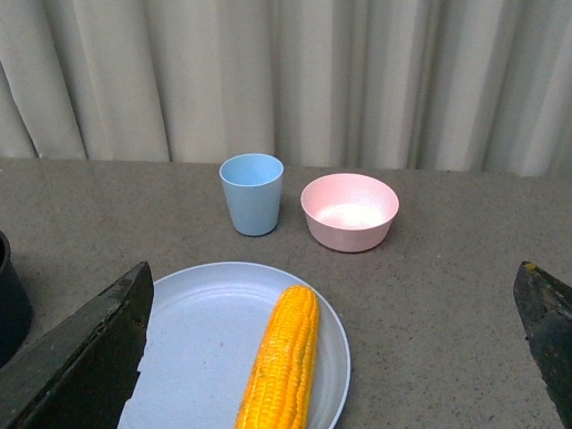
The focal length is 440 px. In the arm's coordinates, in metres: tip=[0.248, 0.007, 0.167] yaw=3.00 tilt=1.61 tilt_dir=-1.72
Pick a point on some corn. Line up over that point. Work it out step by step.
Corn: at (274, 407)
Going straight down, the gripper lands: below the picture
Offset right in the picture ≈ -0.025 m
Offset up in the picture ≈ 0.118 m
Picture right, in the arm's axes = (cos(yaw), sin(yaw)) = (cos(3.00), sin(3.00)) = (-0.990, 0.141)
Picture up, in the arm's axes = (-sin(yaw), cos(yaw)) = (-0.141, -0.990)
Move = offset right × picture right + offset up × picture up = -0.025 × (-0.990, 0.141) + 0.118 × (-0.141, -0.990) = (0.008, -0.120) m
Target = tip + move = (0.248, 0.007) + (0.008, -0.120) = (0.256, -0.113) m
Length of the move = √(0.008² + (-0.120)²) = 0.120 m
Lined up before the move (within 0.02 m)? 0.120 ≥ 0.02, so no
